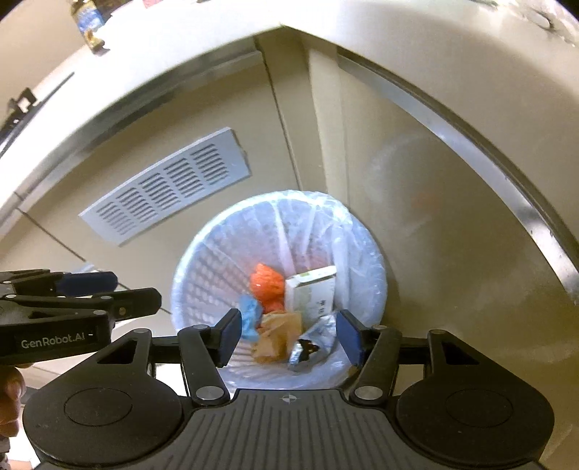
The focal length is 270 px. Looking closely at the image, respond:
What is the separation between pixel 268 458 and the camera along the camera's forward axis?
38 mm

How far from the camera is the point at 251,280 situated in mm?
423

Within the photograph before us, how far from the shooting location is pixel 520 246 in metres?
0.099

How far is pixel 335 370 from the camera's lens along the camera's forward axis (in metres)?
0.241

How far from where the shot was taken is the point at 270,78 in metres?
0.252

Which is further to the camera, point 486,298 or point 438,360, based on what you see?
point 486,298

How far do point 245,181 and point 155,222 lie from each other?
0.458 ft

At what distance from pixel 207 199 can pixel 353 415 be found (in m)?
0.348

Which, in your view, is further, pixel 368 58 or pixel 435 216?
pixel 435 216

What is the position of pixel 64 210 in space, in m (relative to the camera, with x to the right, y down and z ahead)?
(-0.288, -0.051, 0.259)

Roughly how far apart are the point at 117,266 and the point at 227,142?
0.886ft

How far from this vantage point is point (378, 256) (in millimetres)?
283

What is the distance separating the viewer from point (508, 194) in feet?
0.309

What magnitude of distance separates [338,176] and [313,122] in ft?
0.263

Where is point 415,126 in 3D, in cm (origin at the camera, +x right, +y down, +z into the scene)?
(8.1, -7.9, 14.6)

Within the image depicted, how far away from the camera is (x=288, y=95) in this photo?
27.7 cm

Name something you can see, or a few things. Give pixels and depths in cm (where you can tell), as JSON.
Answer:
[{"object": "blue crumpled wad", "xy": [250, 312], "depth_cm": 39.4}, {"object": "orange crumpled bag", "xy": [266, 284], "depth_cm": 41.0}, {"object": "grey vent grille", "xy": [167, 184], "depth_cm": 31.0}, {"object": "clear plastic liner", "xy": [203, 253]}, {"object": "white carton", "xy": [311, 293], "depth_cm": 38.1}, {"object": "silver foil wrapper", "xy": [311, 343], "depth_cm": 35.9}]

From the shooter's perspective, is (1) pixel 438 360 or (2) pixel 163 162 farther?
(2) pixel 163 162
